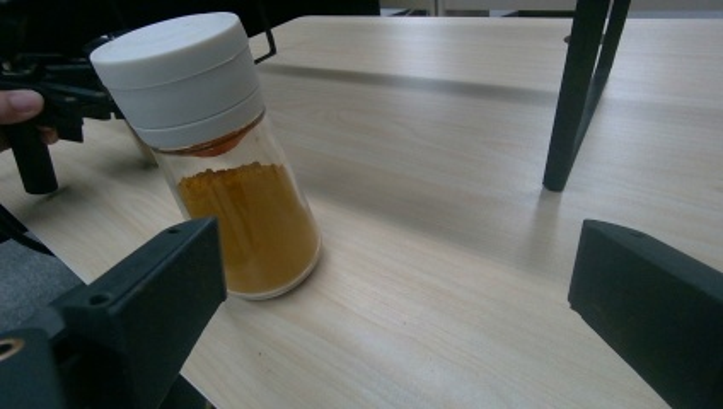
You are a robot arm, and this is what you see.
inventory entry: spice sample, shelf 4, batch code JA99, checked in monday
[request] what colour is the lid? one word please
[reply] white
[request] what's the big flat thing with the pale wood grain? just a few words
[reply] a table top
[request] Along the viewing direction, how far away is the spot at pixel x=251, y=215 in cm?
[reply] 14.9 cm.
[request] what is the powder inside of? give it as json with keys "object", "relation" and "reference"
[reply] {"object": "powder", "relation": "in", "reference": "jar"}
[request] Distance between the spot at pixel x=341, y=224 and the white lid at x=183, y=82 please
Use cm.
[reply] 12.3 cm.
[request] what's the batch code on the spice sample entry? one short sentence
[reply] the batch code is JA99.
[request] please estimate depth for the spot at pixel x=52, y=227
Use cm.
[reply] 25.8 cm.
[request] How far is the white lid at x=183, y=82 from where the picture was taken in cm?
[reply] 11.1 cm.
